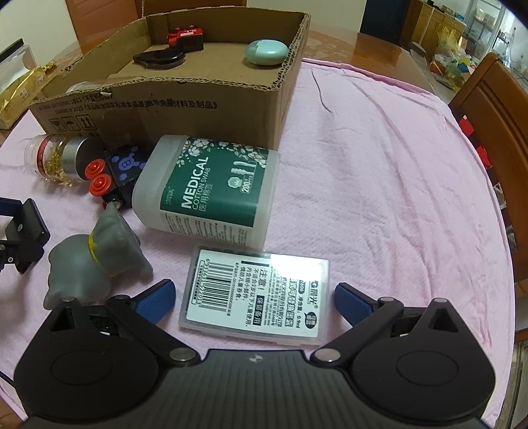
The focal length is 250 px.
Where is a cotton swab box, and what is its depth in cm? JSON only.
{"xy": [211, 188], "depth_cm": 13.3}
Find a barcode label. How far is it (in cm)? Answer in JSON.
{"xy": [256, 297], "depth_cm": 14.0}
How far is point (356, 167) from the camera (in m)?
0.19
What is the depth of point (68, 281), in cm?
10.7
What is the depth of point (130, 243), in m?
0.12
